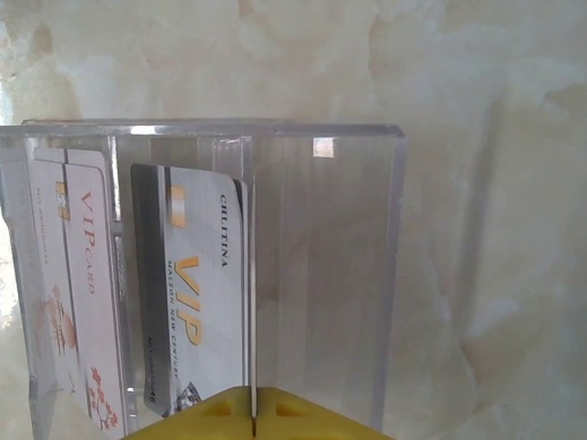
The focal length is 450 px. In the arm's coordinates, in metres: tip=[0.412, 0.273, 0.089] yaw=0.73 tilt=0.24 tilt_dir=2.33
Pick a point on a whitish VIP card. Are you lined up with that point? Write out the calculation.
Whitish VIP card: pixel (191, 250)
Going straight down, the gripper lands at: (256, 372)
Error right in the picture ≈ -0.017 m
Error up in the picture ≈ 0.029 m
Picture right, in the arm's axes = (cos(yaw), sin(yaw)) = (cos(0.73), sin(0.73)) = (0.745, 0.667)
Picture up, in the arm's axes = (-sin(yaw), cos(yaw)) = (-0.667, 0.745)
Move = error right × picture right + error up × picture up = -0.017 × (0.745, 0.667) + 0.029 × (-0.667, 0.745) = (-0.032, 0.010) m
Target = tip + move = (0.412, 0.273) + (-0.032, 0.010) = (0.380, 0.283) m
Distance to move = √((-0.032)² + 0.010²) = 0.034 m
Lined up (within 0.02 m)? 0.034 ≥ 0.02, so no
